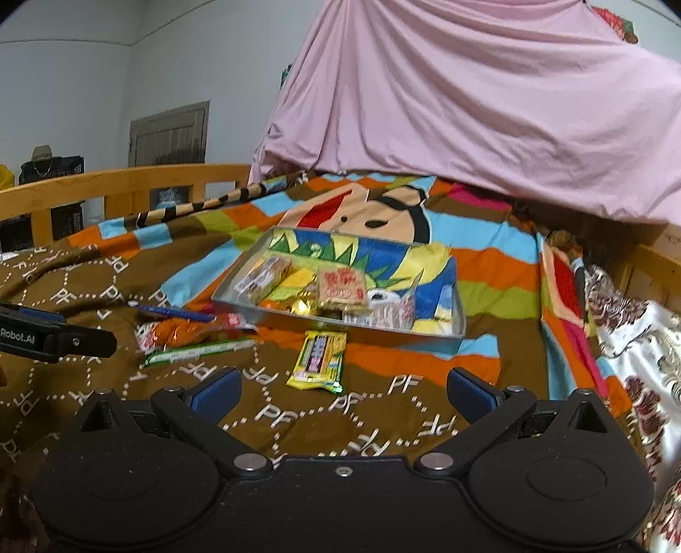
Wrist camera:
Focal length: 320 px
the orange packet at (179,330) range from camera (cm) = 33
distance camera to the shallow metal tray at (232,304) (cm) = 42
the pink sheet at (468,119) observed depth (cm) = 69
camera-to-spot at pixel (400,44) distance (cm) = 78
estimated depth of the green bar at (200,351) (cm) = 33
camera range gap the wooden bed rail at (128,183) over the yellow packet at (317,362) (cm) = 22
the spot at pixel (214,57) observed depth (cm) = 126
